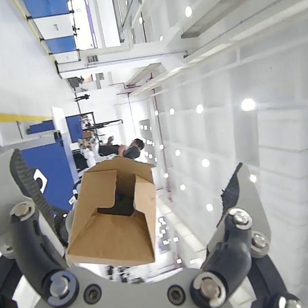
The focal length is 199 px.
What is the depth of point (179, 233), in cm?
681.8
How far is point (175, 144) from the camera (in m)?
7.168
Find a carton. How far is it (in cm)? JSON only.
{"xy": [110, 240], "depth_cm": 17.6}
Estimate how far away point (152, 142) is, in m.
7.467
